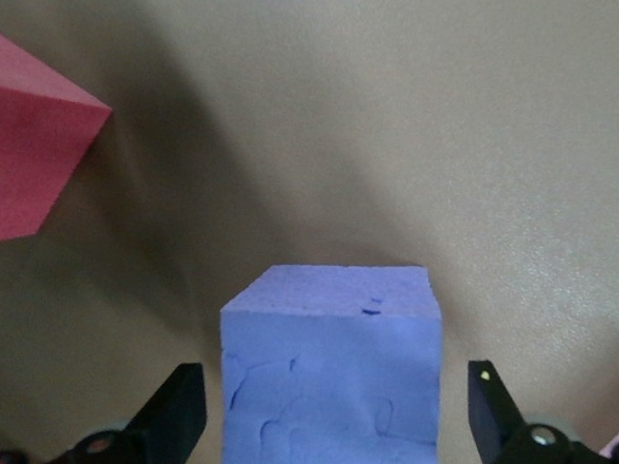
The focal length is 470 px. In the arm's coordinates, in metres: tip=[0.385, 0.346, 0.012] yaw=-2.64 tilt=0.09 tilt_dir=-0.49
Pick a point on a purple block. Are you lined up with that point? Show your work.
Purple block: pixel (331, 392)
Going straight down, the gripper lands at: (337, 370)
Gap right in the picture ≈ 0.003 m
Gap up in the picture ≈ 0.012 m (measured in the arm's xy plane; from this camera angle, the point appears below the landing spot)
Picture right, in the arm's axes = (cos(yaw), sin(yaw)) = (cos(-2.64), sin(-2.64)) = (-0.877, -0.481)
Picture up, in the arm's axes = (-sin(yaw), cos(yaw)) = (0.481, -0.877)
Move = gap right × picture right + gap up × picture up = 0.003 × (-0.877, -0.481) + 0.012 × (0.481, -0.877) = (0.003, -0.012) m
Target = tip + move = (0.385, 0.346) + (0.003, -0.012) = (0.388, 0.334) m
Length of the move = √(0.003² + (-0.012)²) = 0.012 m
Lined up (within 0.02 m)? 0.012 < 0.02, so yes
